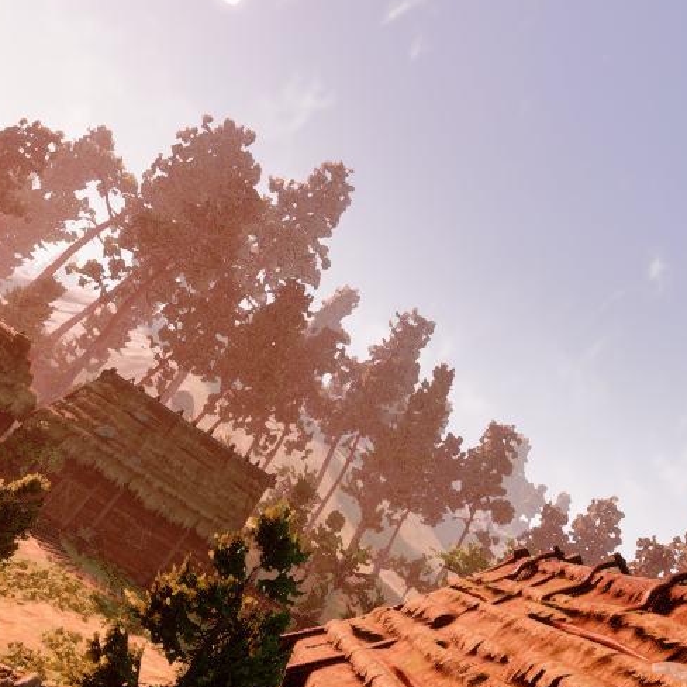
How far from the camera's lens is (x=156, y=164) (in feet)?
230

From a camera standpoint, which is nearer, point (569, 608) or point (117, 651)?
point (117, 651)

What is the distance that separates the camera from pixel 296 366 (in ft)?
207

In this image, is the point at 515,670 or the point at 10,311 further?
the point at 10,311

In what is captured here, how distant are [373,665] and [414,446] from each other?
6186cm

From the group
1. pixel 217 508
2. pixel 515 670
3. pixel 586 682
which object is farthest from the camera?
pixel 217 508

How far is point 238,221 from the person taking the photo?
194 feet

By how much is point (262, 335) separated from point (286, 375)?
18.7 feet

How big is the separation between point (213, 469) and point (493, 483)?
1908 inches

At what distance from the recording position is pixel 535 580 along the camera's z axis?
9.73 m

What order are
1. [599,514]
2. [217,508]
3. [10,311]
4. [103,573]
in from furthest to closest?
[599,514], [10,311], [217,508], [103,573]

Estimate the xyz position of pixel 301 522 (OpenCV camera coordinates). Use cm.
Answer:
(-342, 1510, 3793)

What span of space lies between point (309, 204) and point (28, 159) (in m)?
39.2

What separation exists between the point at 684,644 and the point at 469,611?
4.19m

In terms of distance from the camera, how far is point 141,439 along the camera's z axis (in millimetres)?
26327

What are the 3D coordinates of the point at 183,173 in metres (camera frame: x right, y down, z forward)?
(-24.70, -26.37, 71.76)

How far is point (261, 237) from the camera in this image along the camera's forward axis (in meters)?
69.9

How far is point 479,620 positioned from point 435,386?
201 ft

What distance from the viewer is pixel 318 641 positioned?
9704 mm

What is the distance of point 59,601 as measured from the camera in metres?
15.7

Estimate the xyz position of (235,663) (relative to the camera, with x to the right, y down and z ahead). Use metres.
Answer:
(-1.50, 4.50, 6.37)

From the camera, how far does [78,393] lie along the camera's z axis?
26.9m

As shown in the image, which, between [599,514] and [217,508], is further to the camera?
[599,514]
